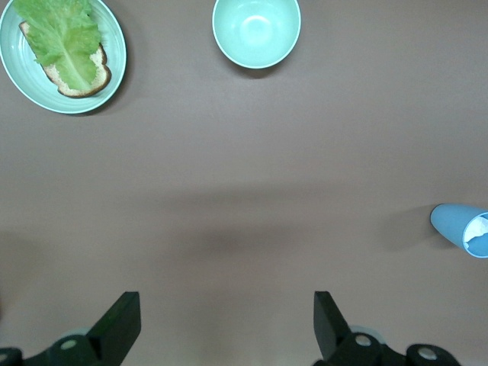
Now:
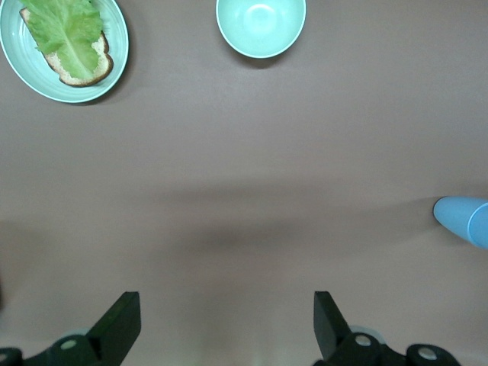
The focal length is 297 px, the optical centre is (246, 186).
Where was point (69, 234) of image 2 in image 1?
[67, 244]
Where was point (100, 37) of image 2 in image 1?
[98, 49]
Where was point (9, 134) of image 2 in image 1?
[8, 145]
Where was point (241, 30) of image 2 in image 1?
[237, 41]
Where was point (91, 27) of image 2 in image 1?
[89, 40]
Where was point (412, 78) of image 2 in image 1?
[407, 87]
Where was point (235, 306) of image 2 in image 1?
[234, 316]
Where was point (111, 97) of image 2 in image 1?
[109, 107]
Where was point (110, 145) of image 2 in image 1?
[108, 155]
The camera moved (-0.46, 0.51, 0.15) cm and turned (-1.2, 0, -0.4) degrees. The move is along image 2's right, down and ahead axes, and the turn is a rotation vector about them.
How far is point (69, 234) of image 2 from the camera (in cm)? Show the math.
In image 1: (67, 244)
Lens distortion: small
With the camera's turn undone = (67, 244) rotated by (1.2, 0, 0.4) degrees = (67, 236)
Disparity in x = 67 − 69 = -2 px, too small to triangulate
Depth ≈ 56.1 cm
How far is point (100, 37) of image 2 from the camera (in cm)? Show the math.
In image 1: (98, 49)
Lens distortion: small
With the camera's turn undone = (98, 49) rotated by (1.2, 0, 0.4) degrees = (98, 40)
Disparity in y = 40 − 37 = 3 px, too small to triangulate
Depth ≈ 47.2 cm
